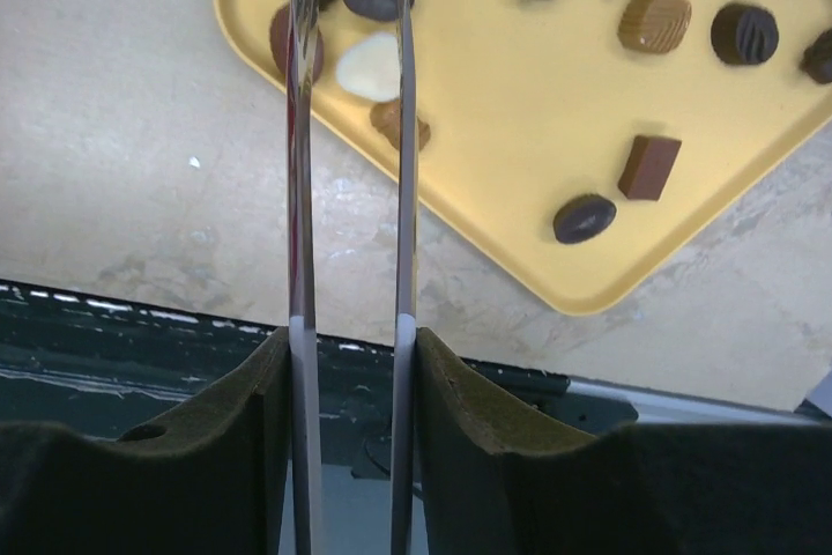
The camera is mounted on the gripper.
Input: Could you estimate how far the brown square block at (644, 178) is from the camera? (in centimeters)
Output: 28.7 cm.
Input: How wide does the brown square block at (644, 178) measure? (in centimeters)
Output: About 2.3 cm across.
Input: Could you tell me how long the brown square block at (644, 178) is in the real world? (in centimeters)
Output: That's around 3.6 cm.
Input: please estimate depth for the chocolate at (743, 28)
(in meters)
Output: Depth: 0.252 m.
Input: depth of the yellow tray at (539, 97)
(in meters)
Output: Estimated at 0.273 m.
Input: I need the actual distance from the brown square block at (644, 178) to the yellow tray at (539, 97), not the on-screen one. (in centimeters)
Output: Around 7.9 cm, point to point.
